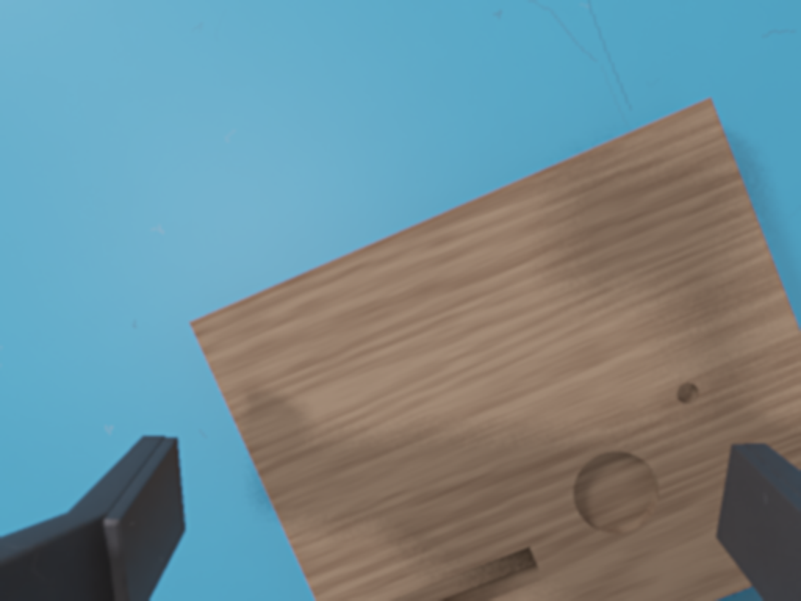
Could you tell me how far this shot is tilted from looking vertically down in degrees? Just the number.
6

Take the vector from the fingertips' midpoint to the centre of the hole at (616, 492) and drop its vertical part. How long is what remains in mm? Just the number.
41

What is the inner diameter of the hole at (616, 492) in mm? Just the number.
20

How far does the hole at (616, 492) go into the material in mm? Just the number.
3

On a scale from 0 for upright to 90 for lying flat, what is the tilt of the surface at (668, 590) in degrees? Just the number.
90

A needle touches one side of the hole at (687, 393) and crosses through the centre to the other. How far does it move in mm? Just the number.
5

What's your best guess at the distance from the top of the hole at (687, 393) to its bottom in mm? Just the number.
3

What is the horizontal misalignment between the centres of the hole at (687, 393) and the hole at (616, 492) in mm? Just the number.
28

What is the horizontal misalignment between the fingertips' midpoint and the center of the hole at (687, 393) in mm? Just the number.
55

